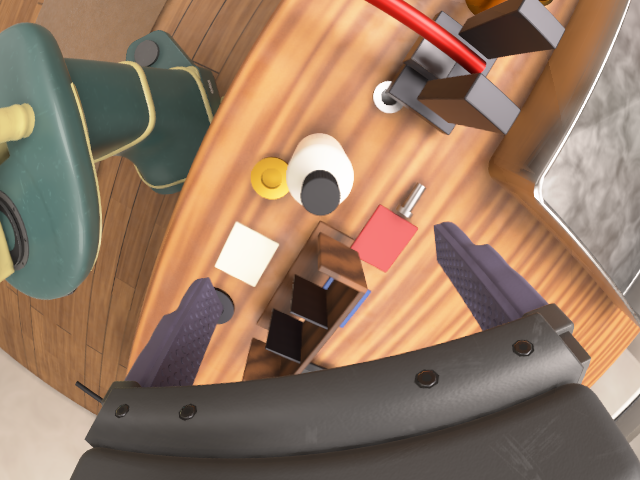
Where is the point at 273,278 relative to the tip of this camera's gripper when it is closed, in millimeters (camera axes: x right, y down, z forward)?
(-76, 48, 360)

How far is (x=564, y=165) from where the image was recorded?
16.77 inches

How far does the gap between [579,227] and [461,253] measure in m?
0.57

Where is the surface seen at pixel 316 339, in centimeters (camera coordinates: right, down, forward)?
(-0.4, 12.7, 39.5)

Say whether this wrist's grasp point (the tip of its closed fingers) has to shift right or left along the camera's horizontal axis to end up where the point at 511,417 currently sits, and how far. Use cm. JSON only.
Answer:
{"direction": "right", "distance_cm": 3.0}

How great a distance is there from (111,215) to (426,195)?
1.53 meters

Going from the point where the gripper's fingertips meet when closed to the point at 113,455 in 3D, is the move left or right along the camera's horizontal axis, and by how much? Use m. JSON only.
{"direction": "left", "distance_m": 0.046}

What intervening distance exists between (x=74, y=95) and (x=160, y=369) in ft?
1.39

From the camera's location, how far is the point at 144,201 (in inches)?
53.48

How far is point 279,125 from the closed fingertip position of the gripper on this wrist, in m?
0.32

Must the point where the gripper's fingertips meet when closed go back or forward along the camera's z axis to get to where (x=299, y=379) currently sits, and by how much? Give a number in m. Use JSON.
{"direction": "back", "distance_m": 0.089}

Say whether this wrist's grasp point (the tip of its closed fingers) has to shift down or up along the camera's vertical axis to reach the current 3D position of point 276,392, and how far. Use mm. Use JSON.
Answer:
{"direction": "down", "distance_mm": 17}

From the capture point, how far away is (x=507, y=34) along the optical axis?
226 mm

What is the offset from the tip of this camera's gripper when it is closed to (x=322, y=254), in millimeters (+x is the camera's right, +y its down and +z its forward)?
(2, 2, 211)

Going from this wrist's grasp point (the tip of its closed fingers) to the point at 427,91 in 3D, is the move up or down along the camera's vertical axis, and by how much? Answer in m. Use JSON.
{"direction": "up", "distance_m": 0.173}

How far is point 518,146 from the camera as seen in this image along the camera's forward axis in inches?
14.63

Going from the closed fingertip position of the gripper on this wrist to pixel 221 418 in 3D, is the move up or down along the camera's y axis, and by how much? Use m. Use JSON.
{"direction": "down", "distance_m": 0.022}

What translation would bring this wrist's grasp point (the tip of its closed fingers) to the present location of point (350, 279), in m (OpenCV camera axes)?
(0.032, 0.029, 0.195)

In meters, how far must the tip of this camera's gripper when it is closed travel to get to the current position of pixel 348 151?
0.31

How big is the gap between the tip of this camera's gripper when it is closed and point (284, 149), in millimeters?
314
